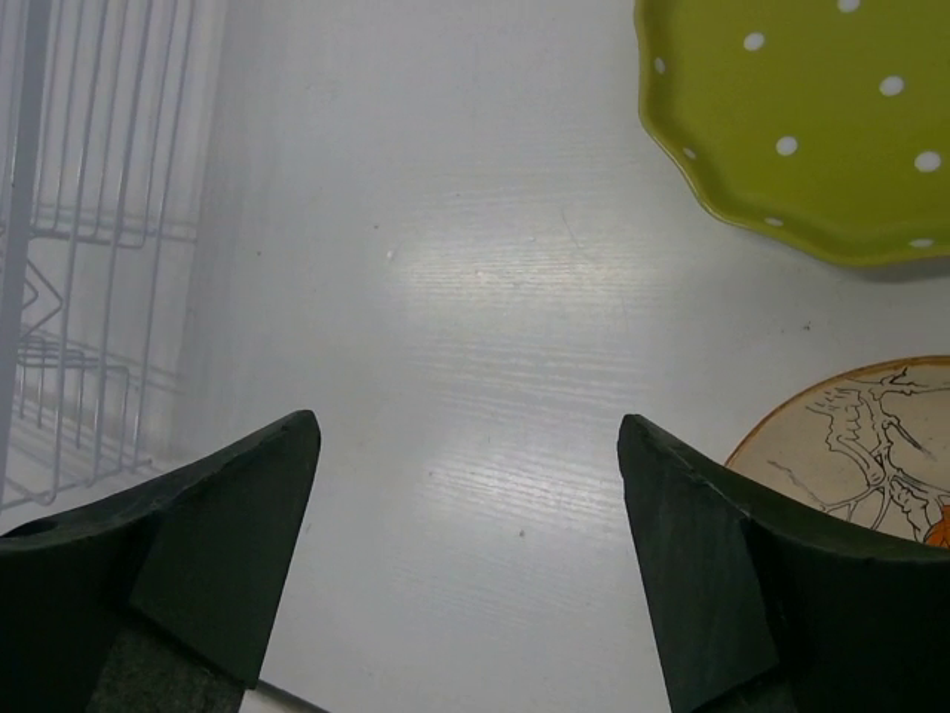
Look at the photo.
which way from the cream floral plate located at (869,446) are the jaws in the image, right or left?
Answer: left
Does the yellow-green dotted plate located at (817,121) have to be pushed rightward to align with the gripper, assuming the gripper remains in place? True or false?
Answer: False
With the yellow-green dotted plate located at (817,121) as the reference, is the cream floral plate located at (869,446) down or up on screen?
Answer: down
